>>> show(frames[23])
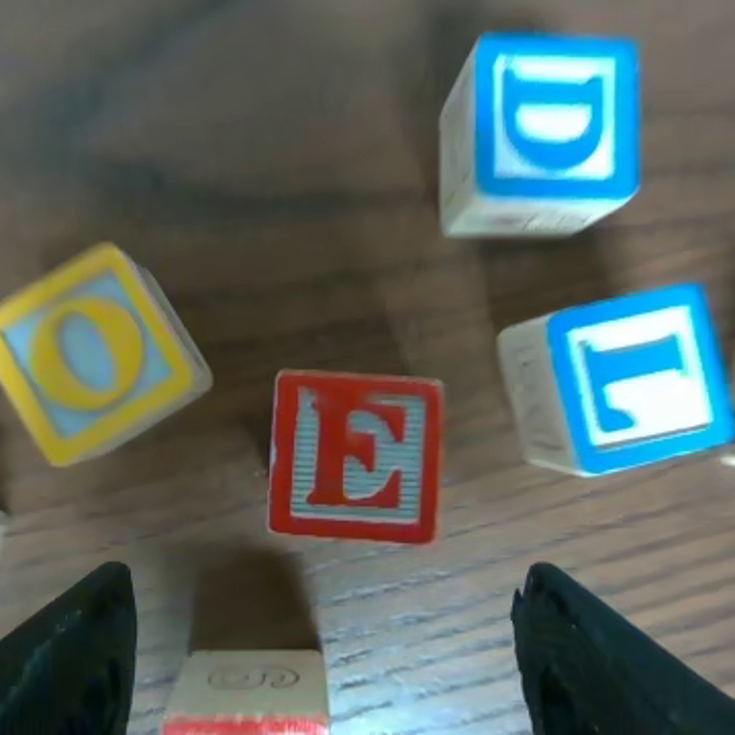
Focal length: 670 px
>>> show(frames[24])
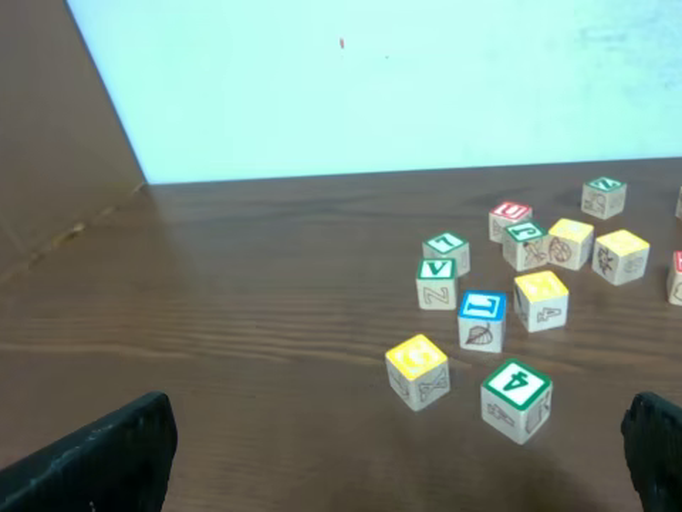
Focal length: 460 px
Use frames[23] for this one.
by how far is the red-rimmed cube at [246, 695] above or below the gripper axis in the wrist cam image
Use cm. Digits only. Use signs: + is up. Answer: -3.6
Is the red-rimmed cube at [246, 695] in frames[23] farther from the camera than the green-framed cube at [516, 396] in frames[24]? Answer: No
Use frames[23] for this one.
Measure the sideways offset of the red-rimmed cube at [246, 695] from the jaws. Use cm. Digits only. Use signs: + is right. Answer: -1.3
